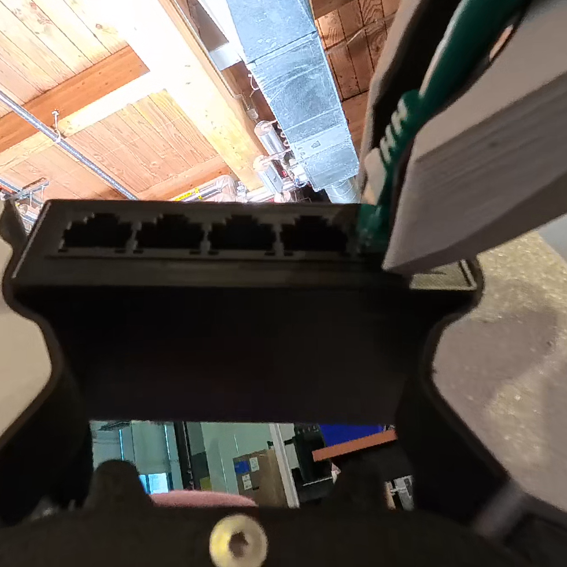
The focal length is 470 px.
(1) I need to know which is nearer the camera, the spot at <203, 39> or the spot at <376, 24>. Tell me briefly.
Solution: the spot at <203, 39>
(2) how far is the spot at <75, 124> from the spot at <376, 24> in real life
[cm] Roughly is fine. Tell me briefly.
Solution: About 197 centimetres, straight-line.
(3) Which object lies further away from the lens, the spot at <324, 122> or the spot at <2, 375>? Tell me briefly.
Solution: Farther: the spot at <324, 122>
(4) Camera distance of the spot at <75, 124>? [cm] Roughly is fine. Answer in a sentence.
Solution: It's 249 centimetres away.
